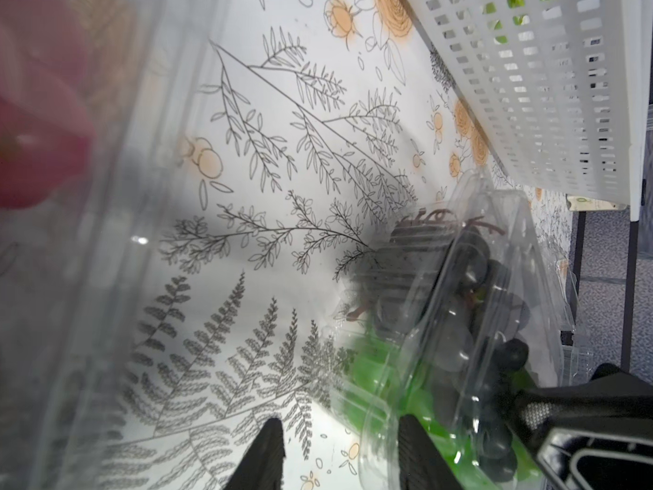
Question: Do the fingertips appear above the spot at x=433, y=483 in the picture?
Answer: Yes.

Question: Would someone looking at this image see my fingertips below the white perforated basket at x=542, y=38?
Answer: Yes.

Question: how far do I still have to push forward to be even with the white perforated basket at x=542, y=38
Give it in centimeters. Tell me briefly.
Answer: Approximately 12.8 cm.

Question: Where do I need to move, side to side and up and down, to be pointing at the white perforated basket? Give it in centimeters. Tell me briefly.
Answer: That's 10.6 cm right and 10.6 cm up.

